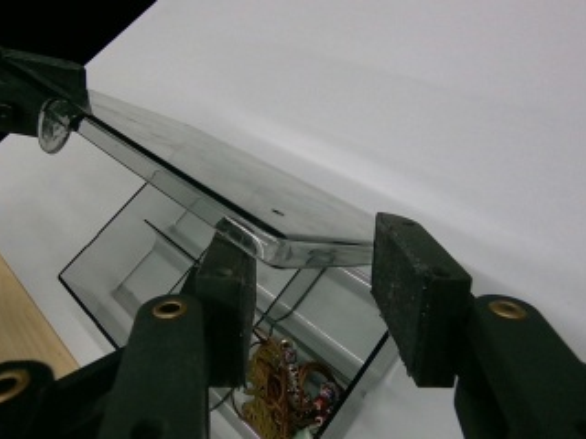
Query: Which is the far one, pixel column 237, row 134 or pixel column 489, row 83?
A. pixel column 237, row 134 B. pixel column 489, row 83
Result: A.
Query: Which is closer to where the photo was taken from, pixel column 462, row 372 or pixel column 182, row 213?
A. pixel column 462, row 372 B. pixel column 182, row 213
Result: A.
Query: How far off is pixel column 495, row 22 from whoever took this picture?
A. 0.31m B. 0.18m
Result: A.
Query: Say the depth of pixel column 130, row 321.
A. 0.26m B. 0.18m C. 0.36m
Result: A.
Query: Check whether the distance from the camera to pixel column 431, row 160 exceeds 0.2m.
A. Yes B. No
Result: A.
